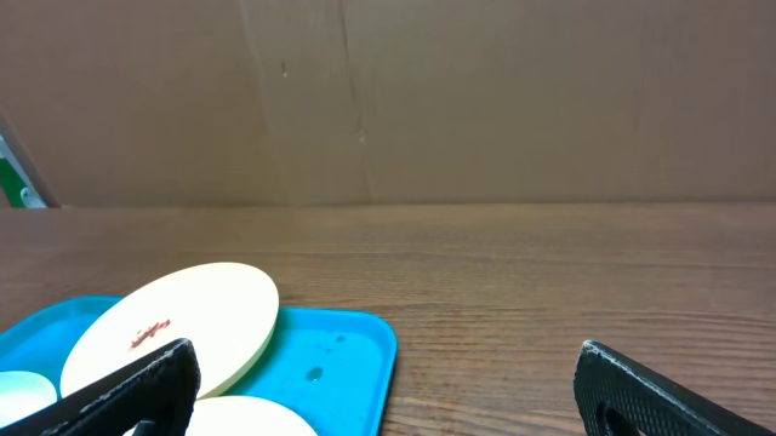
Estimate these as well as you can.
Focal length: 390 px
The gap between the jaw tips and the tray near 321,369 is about 26 centimeters.
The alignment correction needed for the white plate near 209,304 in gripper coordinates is 18 centimeters to the left and 18 centimeters down.
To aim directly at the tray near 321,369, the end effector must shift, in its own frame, down.
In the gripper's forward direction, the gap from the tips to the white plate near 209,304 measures 26 centimeters.
